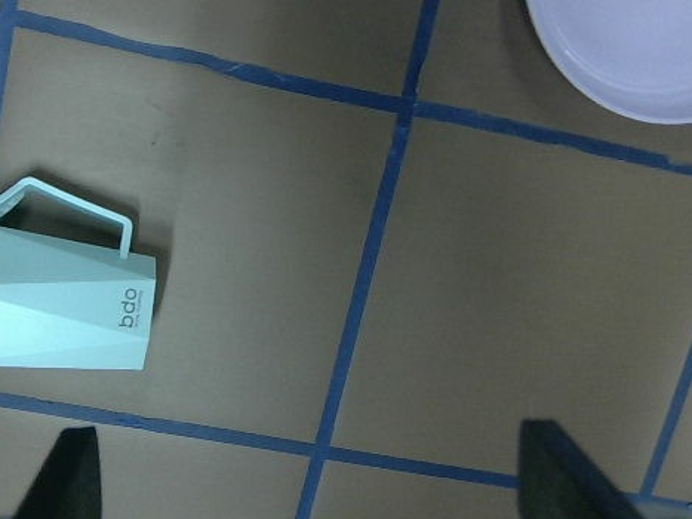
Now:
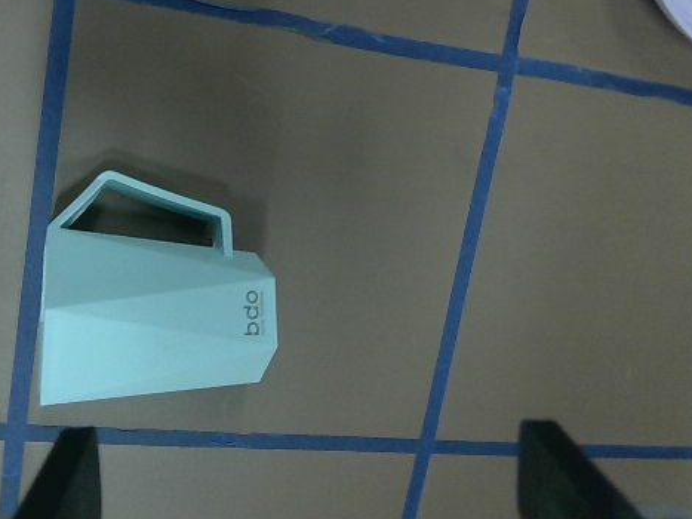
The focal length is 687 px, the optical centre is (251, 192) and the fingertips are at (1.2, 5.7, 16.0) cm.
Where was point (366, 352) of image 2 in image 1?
[264, 357]
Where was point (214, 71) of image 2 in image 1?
[130, 98]
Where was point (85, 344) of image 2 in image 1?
out of view
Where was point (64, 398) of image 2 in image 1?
out of view
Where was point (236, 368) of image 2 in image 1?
[113, 354]
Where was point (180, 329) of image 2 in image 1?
[61, 315]
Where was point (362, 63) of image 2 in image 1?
[265, 98]
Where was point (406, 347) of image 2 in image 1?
[303, 357]
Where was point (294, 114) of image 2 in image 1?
[201, 140]
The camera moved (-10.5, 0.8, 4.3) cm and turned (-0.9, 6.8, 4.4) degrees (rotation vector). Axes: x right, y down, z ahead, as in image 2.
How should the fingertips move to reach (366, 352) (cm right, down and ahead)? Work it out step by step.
Match in image 1: (264, 357)
Lens distortion: small
With the camera's turn undone = (264, 357) rotated by (0.9, -6.8, -4.4) degrees = (195, 348)
Shift in x = 195 − 366 = -171 px
Pixels from centre = 195 − 251 = -56 px
Depth = (focal length × move right − pixels from centre × move ahead) / shift = (687 × (-10.5) − (-56) × 4.3) / (-171) = (-7213.5 − (-240.8)) / (-171) = -6972.7 / (-171) = 40.8 cm
Right of the camera = (x − centre x) × depth / focal length = (366 − 251) × 40.8 / 687 = 6.8 cm
Down from the camera = (y − centre y) × depth / focal length = (352 − 192) × 40.8 / 687 = 9.5 cm
From the fingertips = (right, down, depth) − fingertips = (6.8, 9.5, 40.8) − (1.2, 5.7, 16.0) = (5.6, 3.8, 24.8) cm
Is that point where the fingertips would close? no
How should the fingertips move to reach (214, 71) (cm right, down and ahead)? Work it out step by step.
Match in image 1: (130, 98)
Lens distortion: small
With the camera's turn undone = (130, 98) rotated by (0.9, -6.8, -4.4) degrees = (36, 97)
Shift in x = 36 − 214 = -178 px
Pixels from centre = 36 − 251 = -215 px
Depth = (focal length × move right − pixels from centre × move ahead) / shift = (687 × (-10.5) − (-215) × 4.3) / (-178) = (-7213.5 − (-924.5)) / (-178) = -6289 / (-178) = 35.3 cm
Right of the camera = (x − centre x) × depth / focal length = (214 − 251) × 35.3 / 687 = -1.9 cm
Down from the camera = (y − centre y) × depth / focal length = (71 − 192) × 35.3 / 687 = -6.2 cm
From the fingertips = (right, down, depth) − fingertips = (-1.9, -6.2, 35.3) − (1.2, 5.7, 16.0) = (-3.1, -11.9, 19.3) cm
Is that point where the fingertips would close? no
